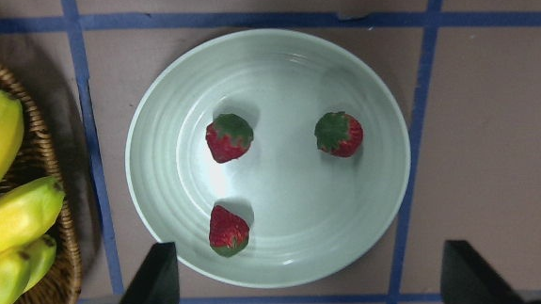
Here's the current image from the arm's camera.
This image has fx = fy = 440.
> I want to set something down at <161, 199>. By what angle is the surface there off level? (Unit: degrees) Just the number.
27
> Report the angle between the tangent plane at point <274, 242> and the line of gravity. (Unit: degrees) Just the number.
77
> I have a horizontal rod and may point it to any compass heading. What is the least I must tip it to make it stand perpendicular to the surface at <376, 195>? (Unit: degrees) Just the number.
65
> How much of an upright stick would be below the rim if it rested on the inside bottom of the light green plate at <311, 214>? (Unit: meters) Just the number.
0.021
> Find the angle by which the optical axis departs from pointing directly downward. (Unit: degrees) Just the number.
24
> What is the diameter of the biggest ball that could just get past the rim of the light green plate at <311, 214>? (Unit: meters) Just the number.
0.192
